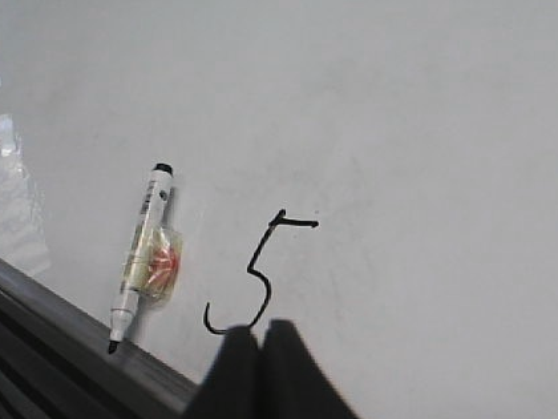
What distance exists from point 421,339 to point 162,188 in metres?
0.209

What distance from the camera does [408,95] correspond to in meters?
0.380

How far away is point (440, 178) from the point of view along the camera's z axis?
342 millimetres

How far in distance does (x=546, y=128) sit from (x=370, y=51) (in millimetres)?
131

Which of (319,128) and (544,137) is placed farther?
(319,128)

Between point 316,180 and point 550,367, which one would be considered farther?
point 316,180

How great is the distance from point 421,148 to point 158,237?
0.578ft

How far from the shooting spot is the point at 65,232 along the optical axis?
511 mm

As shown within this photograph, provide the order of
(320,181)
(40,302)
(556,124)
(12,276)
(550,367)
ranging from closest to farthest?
1. (550,367)
2. (556,124)
3. (320,181)
4. (40,302)
5. (12,276)

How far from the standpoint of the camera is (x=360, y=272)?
344 millimetres

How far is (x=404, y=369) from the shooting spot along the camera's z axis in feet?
1.009

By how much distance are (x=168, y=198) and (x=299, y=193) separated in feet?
0.342

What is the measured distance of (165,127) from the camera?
19.70 inches

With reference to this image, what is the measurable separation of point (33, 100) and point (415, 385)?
497mm

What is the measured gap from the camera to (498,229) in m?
0.312

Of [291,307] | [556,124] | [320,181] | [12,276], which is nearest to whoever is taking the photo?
[556,124]

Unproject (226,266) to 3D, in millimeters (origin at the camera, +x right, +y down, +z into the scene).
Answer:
(-32, 35, 399)

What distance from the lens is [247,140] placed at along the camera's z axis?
440 mm

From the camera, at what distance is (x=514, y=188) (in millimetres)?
317

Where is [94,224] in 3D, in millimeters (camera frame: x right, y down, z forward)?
(-140, 11, 494)

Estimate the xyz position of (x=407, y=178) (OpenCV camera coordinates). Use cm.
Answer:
(6.9, -1.7, 35.4)

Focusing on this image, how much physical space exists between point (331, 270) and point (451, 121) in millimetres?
103
